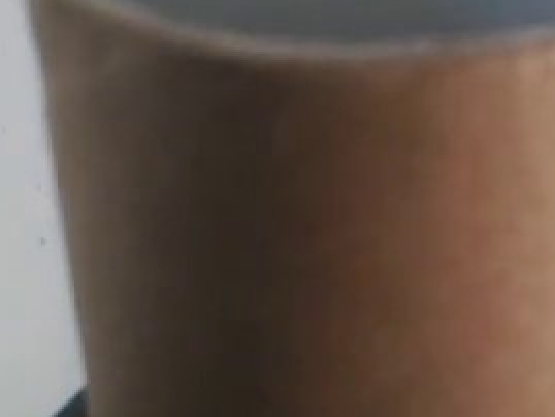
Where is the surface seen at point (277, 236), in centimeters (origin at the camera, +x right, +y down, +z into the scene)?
(0.0, 0.2, 6.5)

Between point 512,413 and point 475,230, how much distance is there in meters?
0.017

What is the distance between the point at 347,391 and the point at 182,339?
0.012 meters

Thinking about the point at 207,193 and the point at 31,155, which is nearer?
the point at 207,193

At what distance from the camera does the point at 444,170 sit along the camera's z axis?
0.063 meters

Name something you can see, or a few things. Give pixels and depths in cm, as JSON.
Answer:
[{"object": "empty cardboard tube", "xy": [366, 244], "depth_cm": 6.5}]

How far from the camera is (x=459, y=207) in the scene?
0.212 ft

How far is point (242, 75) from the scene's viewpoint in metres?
0.060

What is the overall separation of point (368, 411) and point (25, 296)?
0.603 meters

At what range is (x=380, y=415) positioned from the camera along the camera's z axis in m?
0.072

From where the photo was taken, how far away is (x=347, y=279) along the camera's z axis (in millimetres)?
66

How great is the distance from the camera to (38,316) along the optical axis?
655 millimetres

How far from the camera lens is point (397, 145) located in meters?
0.062

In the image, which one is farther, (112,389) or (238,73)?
(112,389)

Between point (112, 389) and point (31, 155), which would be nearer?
point (112, 389)

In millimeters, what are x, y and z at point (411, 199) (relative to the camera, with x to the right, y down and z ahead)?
(8, -1, 64)

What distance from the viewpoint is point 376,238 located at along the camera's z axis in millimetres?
65

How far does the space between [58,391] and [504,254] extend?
64.0 cm
